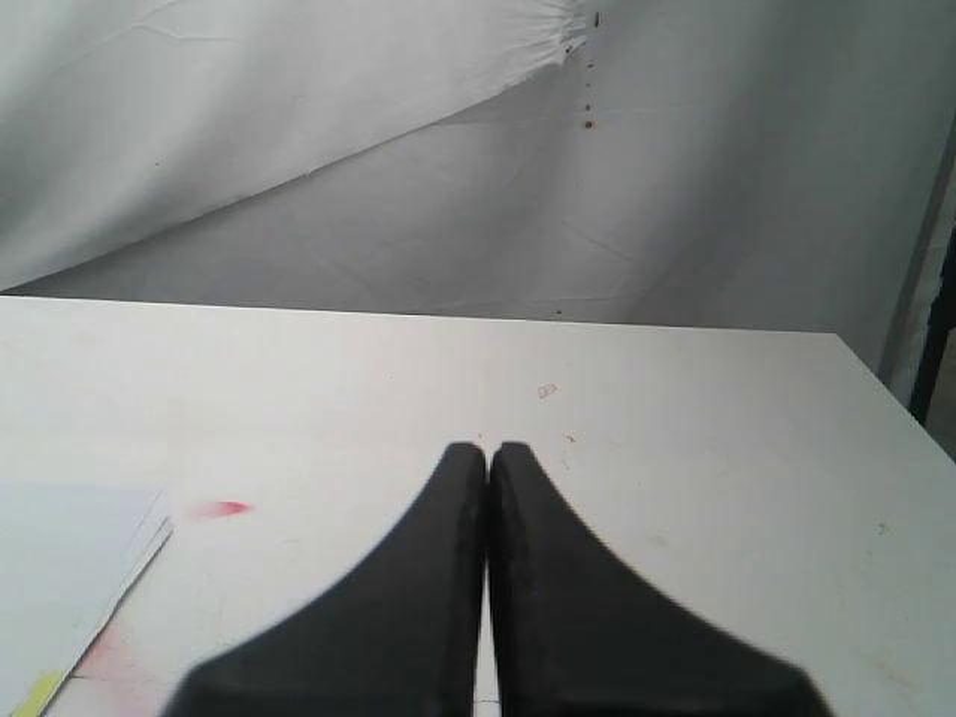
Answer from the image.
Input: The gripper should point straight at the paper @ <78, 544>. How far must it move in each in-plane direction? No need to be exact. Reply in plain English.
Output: 0.21m left and 0.17m down, then it's aligned.
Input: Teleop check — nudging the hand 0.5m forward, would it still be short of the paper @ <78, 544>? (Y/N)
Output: N
